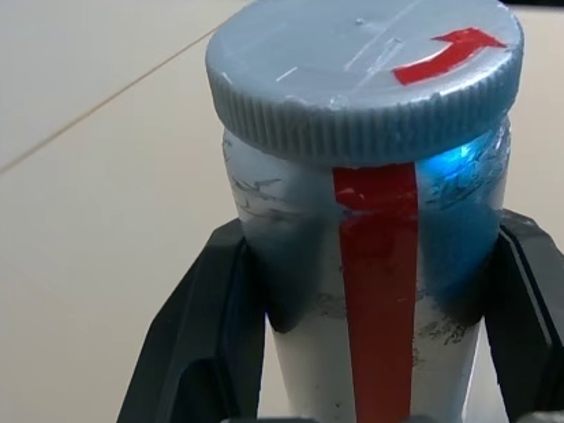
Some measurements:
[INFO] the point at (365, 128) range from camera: 7.0 centimetres
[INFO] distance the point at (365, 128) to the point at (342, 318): 3.9 centimetres
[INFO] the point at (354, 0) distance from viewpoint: 9.3 centimetres
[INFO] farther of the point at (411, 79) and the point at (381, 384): The point at (381, 384)
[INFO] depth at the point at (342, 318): 9.5 centimetres
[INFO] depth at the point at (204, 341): 8.3 centimetres
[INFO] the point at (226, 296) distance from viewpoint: 9.1 centimetres
